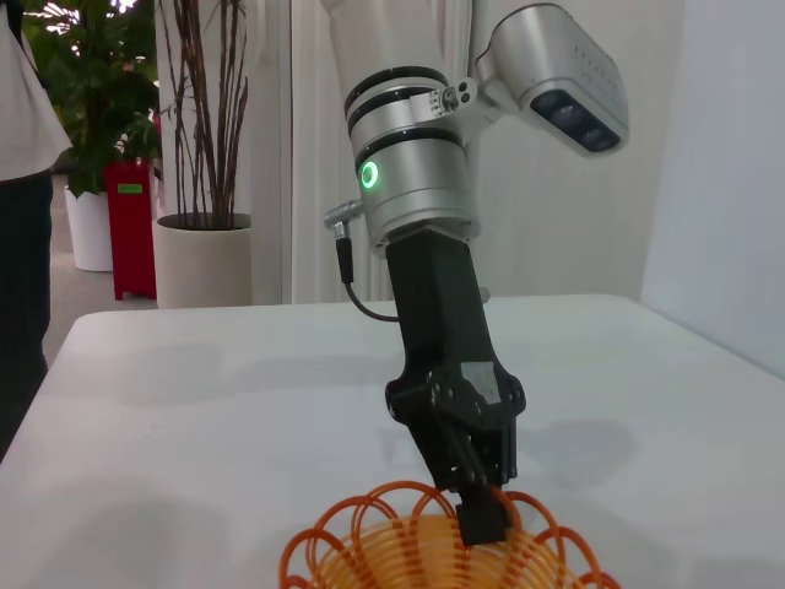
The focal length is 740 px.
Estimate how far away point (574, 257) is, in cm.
110.6
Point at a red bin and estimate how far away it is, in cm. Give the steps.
Pixel: (133, 227)
Edges: (127, 160), (132, 294)
Span in pixels = √((132 - 127)² + (294 - 160)²) = 134 px
True span ≈ 53.1 cm
Depth = focal length · true span / span in pixels = 740 · 53.1 / 134 = 293.2 cm
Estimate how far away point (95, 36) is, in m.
2.60
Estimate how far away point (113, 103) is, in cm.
270.7
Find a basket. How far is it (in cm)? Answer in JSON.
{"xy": [405, 552], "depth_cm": 34.8}
